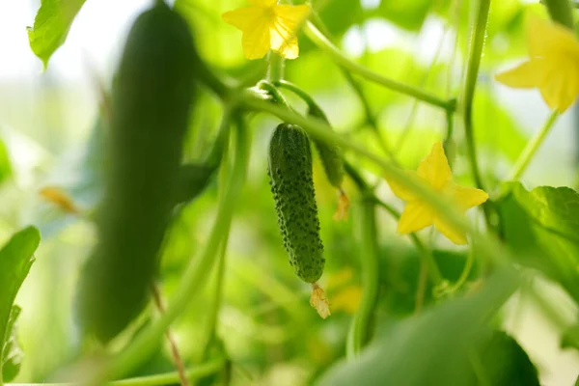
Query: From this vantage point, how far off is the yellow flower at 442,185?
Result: It's roughly 0.464 metres from the lens.
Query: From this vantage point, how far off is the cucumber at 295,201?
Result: It's roughly 0.447 metres from the lens.
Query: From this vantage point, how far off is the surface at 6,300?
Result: It's roughly 0.496 metres from the lens.
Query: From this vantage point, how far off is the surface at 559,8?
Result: It's roughly 0.445 metres from the lens.
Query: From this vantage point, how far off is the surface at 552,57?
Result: It's roughly 0.408 metres from the lens.
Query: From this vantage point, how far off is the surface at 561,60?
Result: It's roughly 0.409 metres from the lens.
